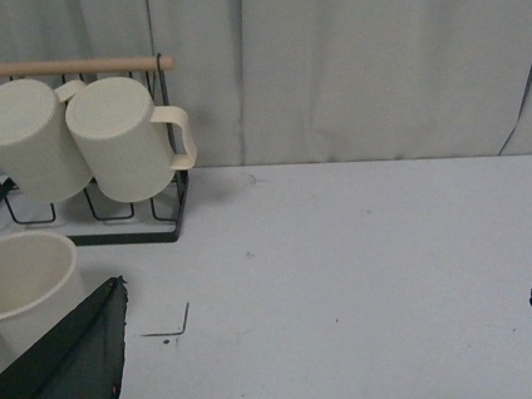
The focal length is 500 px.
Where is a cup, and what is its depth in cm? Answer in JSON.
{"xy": [19, 118], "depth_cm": 42.4}
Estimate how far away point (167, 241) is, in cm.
52.4
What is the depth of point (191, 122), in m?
0.60
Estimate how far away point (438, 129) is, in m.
0.62
